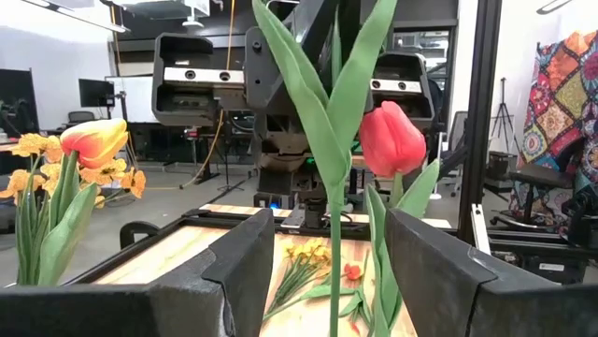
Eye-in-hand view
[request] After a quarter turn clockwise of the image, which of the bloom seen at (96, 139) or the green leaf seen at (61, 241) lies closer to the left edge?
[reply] The green leaf
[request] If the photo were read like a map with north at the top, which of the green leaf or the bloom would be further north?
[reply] The bloom
